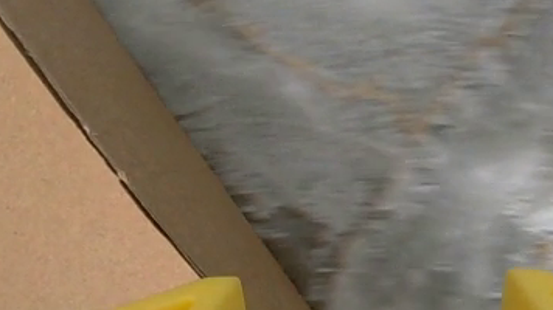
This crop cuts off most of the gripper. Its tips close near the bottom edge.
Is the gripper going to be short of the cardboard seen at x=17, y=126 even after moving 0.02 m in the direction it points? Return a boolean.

True

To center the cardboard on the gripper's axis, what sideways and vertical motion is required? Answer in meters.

Correction is 0.08 m left and 0.00 m up.

